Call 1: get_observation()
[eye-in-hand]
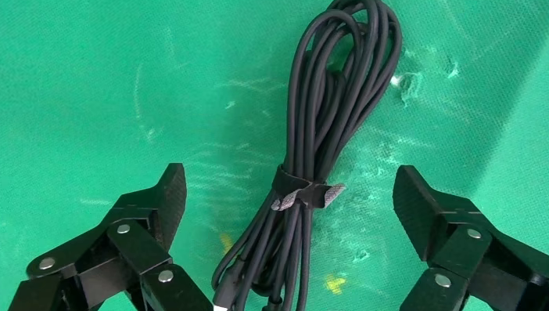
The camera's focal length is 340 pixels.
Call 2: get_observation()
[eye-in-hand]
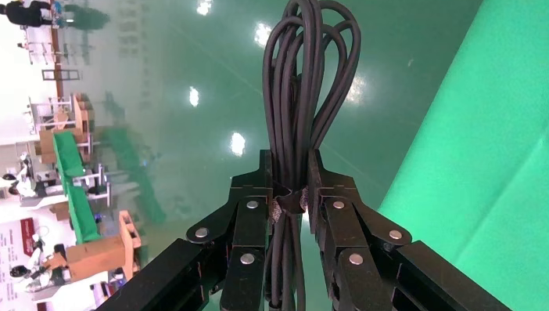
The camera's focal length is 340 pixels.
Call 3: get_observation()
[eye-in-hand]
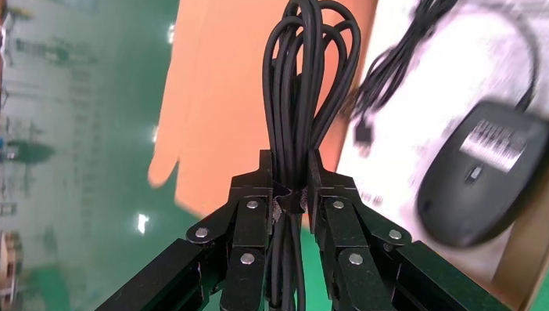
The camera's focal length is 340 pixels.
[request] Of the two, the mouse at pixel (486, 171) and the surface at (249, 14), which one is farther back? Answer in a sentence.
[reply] The surface at (249, 14) is further away.
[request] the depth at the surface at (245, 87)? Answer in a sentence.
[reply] It's about 34.1 cm away.
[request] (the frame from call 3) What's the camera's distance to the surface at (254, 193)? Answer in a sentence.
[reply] It's 13.1 cm away.
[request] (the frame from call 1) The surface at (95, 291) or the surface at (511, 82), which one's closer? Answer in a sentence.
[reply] Pretty sure it's the surface at (95, 291).
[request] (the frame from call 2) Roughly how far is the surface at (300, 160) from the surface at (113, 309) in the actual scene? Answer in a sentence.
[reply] They're about 9.9 cm apart.
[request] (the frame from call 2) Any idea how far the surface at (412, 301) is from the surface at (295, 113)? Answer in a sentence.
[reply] My estimate is 8.9 cm.
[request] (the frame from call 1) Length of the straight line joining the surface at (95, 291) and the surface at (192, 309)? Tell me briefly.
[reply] Estimated: 4.3 cm.
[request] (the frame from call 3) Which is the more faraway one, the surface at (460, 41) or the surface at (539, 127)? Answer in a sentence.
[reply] The surface at (460, 41) is deeper.
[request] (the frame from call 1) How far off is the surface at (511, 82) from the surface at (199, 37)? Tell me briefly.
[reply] About 18.2 cm, straight-line.
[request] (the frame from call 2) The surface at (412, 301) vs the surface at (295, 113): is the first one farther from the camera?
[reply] no
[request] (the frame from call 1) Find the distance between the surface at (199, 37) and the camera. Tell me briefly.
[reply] About 20.5 cm from the camera.
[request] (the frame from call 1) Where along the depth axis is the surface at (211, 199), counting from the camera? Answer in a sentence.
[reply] It's 22.9 cm away.
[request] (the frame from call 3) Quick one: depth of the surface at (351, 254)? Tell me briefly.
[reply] Roughly 9.7 cm.
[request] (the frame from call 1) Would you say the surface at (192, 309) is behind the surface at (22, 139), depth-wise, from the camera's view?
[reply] no
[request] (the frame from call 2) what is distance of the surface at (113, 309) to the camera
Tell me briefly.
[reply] Estimated at 7.9 cm.
